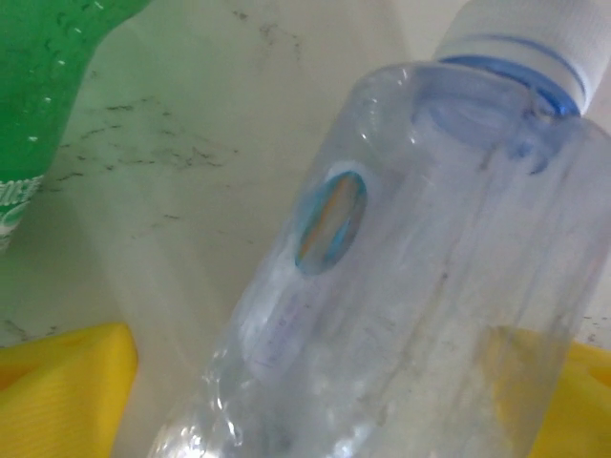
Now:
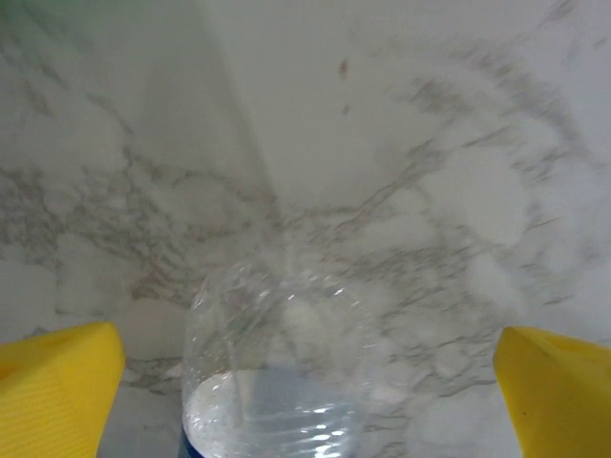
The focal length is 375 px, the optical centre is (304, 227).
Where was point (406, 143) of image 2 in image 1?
out of view
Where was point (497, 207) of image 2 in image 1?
out of view
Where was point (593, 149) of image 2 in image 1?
out of view
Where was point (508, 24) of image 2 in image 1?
out of view
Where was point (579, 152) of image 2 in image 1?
out of view
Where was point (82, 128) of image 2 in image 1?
out of view
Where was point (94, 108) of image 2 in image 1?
out of view
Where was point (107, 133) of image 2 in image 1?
out of view
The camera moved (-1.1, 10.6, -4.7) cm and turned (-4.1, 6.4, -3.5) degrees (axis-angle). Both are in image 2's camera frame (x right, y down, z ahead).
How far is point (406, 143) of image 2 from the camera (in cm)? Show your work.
In image 1: out of view, so can't triangulate
Depth ~ 16.0 cm
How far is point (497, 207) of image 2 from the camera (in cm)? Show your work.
In image 1: out of view, so can't triangulate
Depth ~ 17.2 cm
